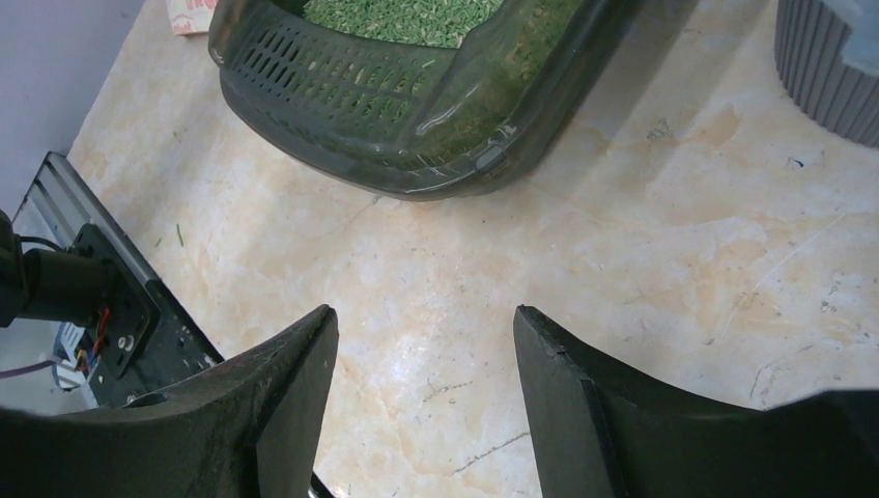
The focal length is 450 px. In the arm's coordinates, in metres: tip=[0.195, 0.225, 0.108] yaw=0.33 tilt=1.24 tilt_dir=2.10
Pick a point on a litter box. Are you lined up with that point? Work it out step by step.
Litter box: at (425, 123)
Going straight down, the gripper lands at: (523, 344)
Gap right in the image ≈ -0.008 m
Gap up in the image ≈ 0.082 m
Image right, in the arm's axes = (cos(yaw), sin(yaw)) = (cos(0.33), sin(0.33)) = (0.946, 0.324)
Image up, in the arm's axes = (-sin(yaw), cos(yaw)) = (-0.324, 0.946)
Move = gap right · image right + gap up · image up = -0.008 · (0.946, 0.324) + 0.082 · (-0.324, 0.946) = (-0.034, 0.075) m
Target = tip + move = (0.195, 0.225) + (-0.034, 0.075) = (0.161, 0.300) m
Distance to move = √((-0.034)² + 0.075²) = 0.082 m
Lined up (within 0.02 m)? 0.082 ≥ 0.02, so no
